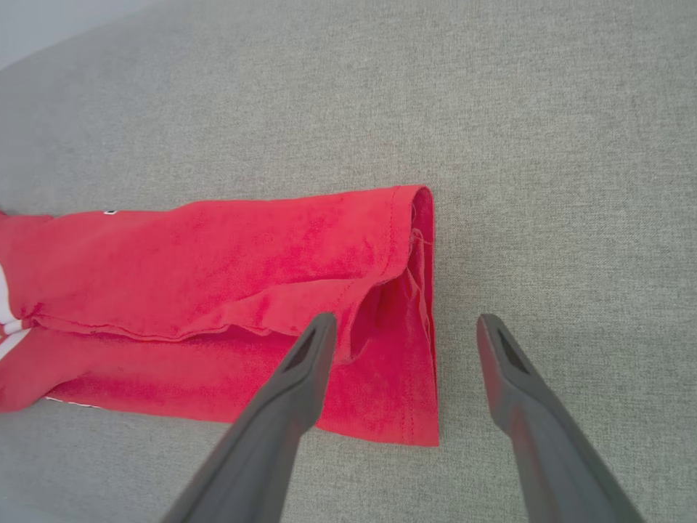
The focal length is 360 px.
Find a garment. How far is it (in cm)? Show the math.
Position in the image: (136, 311)
Edges: (188, 205), (188, 417)
Span in pixels = 417 − 205 = 212 px
Real span ≈ 12.7 cm
Distance from the camera = focal length × real span / span in pixels = 360 × 12.7 / 212 = 21.6 cm
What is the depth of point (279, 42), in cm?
27.4
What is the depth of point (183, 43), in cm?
31.5
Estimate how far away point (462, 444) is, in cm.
17.3
